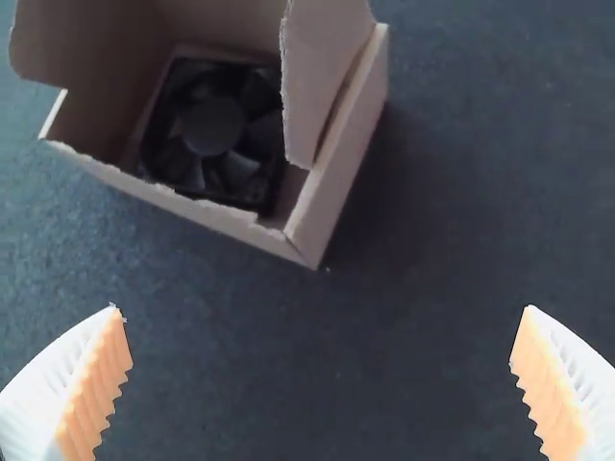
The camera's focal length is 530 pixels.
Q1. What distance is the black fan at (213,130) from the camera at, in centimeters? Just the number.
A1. 32.5

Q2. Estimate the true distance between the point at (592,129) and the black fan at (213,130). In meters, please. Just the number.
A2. 0.266

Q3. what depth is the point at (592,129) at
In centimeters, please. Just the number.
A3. 32.7

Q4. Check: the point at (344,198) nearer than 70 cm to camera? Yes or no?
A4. yes

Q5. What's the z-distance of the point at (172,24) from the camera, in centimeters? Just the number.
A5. 34.7

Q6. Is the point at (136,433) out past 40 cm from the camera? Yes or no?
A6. no

